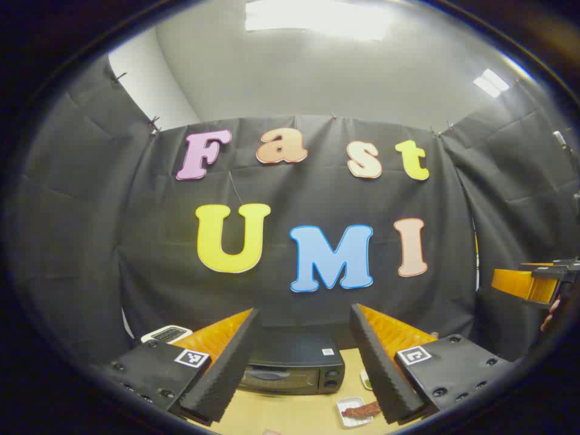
the spot at pixel (x=315, y=335) z distance from camera: 56.8 cm
the spot at pixel (x=197, y=229) or the spot at pixel (x=268, y=355) farther away: the spot at pixel (x=197, y=229)
lens-to-spot at pixel (x=223, y=201) distance: 84.7 cm
depth of the spot at pixel (x=417, y=315): 67.7 cm
depth margin the spot at pixel (x=422, y=206) over the spot at pixel (x=148, y=285): 13.9 cm
